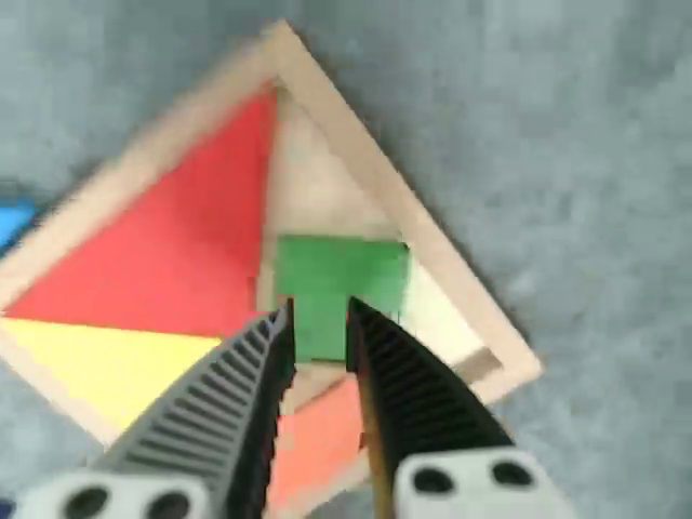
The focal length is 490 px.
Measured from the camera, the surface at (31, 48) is 11.5 cm away.
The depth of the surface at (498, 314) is 13.5 cm.
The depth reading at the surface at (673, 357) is 14.8 cm.
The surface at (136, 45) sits 11.4 cm from the camera.
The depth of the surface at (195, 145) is 11.7 cm.
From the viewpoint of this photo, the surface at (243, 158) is 11.8 cm away.
